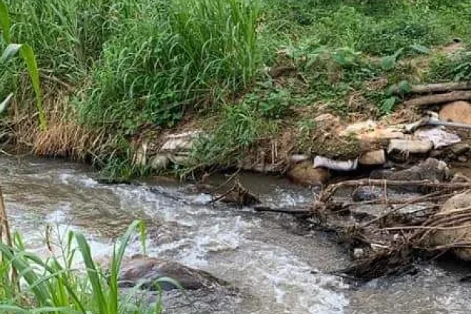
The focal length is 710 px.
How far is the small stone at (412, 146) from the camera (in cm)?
568.8
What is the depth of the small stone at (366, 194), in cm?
521.5
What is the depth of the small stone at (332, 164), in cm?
568.8
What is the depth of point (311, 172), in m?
5.77
